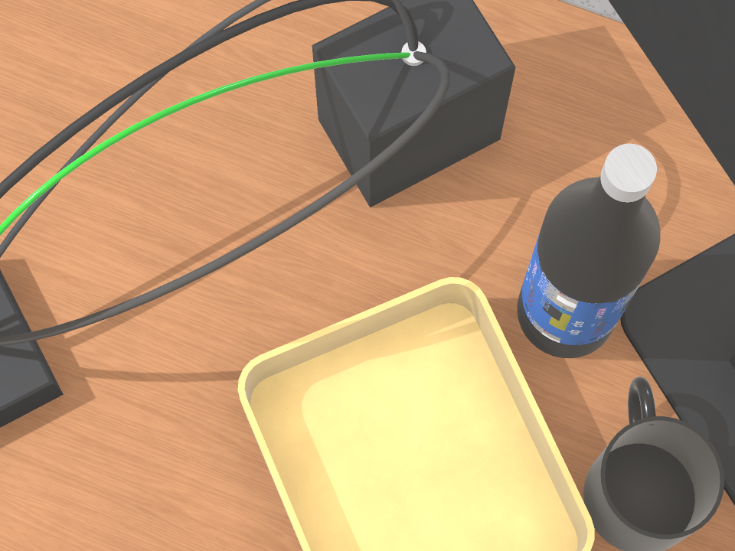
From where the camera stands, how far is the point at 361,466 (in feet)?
3.69

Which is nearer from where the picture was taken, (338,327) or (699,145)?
(338,327)

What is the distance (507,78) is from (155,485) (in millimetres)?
394

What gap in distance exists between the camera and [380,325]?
114.3 centimetres

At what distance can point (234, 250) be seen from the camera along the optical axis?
98.1 cm

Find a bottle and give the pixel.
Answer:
[591,256]

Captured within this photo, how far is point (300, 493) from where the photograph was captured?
3.673 ft

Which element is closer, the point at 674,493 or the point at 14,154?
the point at 674,493

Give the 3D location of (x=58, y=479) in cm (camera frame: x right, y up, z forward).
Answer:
(-22.9, -15.1, 112.6)

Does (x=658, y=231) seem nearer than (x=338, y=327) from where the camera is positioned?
Yes

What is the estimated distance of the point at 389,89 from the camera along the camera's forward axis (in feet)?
3.50

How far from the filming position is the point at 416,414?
44.76 inches

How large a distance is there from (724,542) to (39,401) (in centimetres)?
51.4

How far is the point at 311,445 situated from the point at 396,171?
21.4cm

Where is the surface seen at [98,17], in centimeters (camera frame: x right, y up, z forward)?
(-21.9, 20.9, 123.7)

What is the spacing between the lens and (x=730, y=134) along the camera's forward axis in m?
1.00

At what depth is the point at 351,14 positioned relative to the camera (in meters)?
1.24

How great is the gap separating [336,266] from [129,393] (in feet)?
0.60
